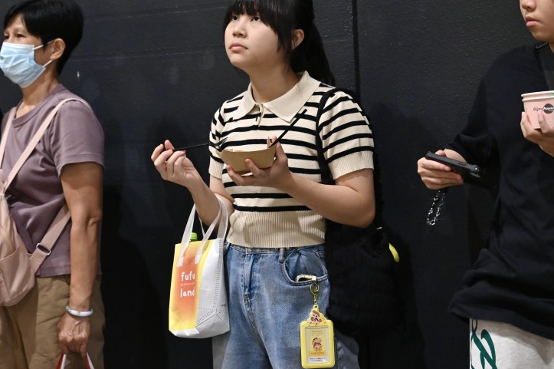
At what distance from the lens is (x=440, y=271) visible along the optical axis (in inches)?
100

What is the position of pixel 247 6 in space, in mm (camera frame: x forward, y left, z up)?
(2230, 85, 504)

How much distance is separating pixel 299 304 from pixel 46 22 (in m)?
1.28

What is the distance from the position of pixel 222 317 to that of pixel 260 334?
12 cm

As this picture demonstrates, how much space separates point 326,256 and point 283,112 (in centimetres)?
42

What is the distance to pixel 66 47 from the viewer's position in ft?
8.80

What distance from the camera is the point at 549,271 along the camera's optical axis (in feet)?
6.16

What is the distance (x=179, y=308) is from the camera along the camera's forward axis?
2.27 m

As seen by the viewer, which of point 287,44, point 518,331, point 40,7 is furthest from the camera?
point 40,7

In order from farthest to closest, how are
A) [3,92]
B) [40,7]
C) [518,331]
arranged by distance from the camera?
[3,92] → [40,7] → [518,331]

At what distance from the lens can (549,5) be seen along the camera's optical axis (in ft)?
6.27

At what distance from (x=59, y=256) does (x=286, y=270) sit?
2.63ft

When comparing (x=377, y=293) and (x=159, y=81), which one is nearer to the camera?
(x=377, y=293)

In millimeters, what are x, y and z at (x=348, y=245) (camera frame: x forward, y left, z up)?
(2192, -195, -166)

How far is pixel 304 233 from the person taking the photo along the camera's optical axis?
222 centimetres

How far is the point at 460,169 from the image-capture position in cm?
207

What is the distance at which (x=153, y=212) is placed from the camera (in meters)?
2.93

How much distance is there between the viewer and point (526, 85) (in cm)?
202

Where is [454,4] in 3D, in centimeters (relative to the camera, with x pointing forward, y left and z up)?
(248, -55, 56)

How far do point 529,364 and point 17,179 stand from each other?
5.26 feet

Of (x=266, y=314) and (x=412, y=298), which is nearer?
(x=266, y=314)

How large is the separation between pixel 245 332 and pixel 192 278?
0.70ft
